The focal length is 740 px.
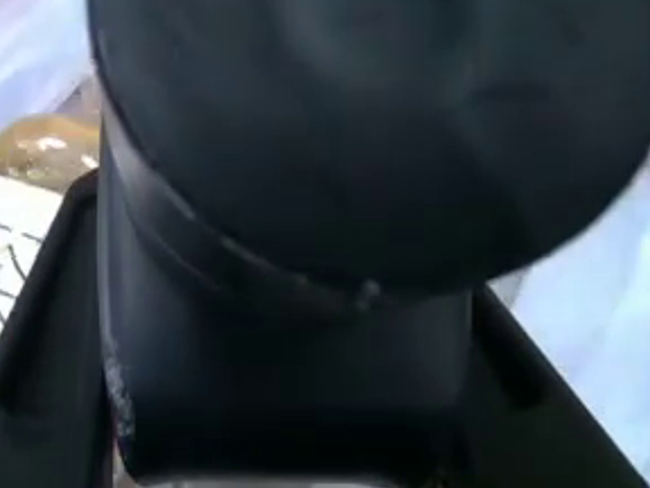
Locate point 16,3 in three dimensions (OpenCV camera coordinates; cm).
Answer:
(-8.9, -7.0, 19.9)

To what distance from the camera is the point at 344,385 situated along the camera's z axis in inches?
2.86

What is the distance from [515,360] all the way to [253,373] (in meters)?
0.04

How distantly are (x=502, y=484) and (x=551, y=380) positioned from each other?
1.8cm

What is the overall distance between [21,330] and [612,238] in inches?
5.31

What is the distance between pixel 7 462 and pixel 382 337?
4.1 cm

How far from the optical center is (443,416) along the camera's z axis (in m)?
0.08

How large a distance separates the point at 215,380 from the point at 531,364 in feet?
0.14

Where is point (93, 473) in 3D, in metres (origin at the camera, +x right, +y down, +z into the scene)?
(-0.024, 0.024, 0.075)

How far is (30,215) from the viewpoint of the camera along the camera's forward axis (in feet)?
0.53

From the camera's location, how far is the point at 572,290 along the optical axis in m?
0.18

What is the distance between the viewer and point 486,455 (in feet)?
0.28

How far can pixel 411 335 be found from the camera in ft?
0.24

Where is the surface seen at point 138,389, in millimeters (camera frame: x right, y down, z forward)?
(-18, 14, 68)

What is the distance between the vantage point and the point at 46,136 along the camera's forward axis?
0.18m

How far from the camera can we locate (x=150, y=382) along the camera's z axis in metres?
0.07

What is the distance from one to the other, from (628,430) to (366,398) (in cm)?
10.1

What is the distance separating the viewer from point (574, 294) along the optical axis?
17.7 cm
